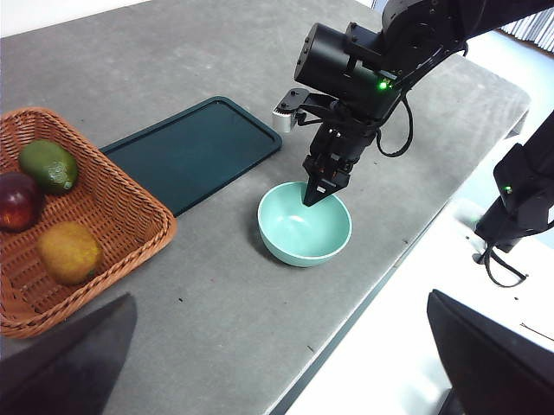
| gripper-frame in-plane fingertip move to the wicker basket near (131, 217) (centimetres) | 18.6 to the left, 10.7 down |
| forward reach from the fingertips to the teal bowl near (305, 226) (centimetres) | 39.1 |
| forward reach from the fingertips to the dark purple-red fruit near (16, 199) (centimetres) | 30.3 |
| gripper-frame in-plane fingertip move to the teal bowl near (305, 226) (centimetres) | 2.8 to the right, 14.2 down |
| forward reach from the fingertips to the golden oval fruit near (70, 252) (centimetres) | 26.2 |
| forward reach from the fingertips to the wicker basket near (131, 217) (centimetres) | 33.9 |
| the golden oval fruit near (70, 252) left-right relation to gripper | left |
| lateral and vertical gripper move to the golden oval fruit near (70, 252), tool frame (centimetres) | 22.1 to the left, 11.6 down |
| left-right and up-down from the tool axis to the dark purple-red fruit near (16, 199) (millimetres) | 294 to the left, 71 down |
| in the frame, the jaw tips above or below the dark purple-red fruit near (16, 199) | below |
